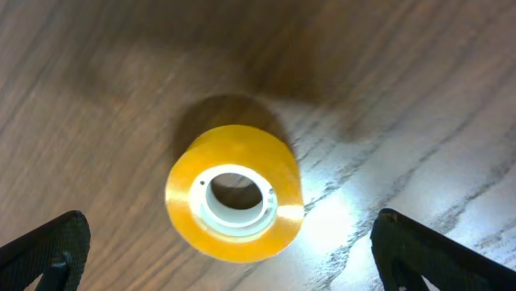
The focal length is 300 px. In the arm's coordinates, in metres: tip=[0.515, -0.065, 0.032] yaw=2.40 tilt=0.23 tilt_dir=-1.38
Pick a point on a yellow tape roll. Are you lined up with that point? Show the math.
Yellow tape roll: at (238, 235)
Spot straight below the gripper: (243, 175)
Error right in the image ≈ 0.001 m
Error up in the image ≈ -0.020 m
Image right, in the arm's axes = (cos(yaw), sin(yaw)) = (cos(2.40), sin(2.40)) = (-0.737, 0.675)
Image up, in the arm's axes = (-sin(yaw), cos(yaw)) = (-0.675, -0.737)
Move = error right × image right + error up × image up = 0.001 × (-0.737, 0.675) + (-0.020) × (-0.675, -0.737) = (0.013, 0.015) m
Goal = tip + move = (0.515, -0.065) + (0.013, 0.015) = (0.528, -0.050) m
Distance to move = √(0.013² + 0.015²) = 0.01985 m
Lined up (within 0.02 m)? 0.01985 < 0.02, so yes
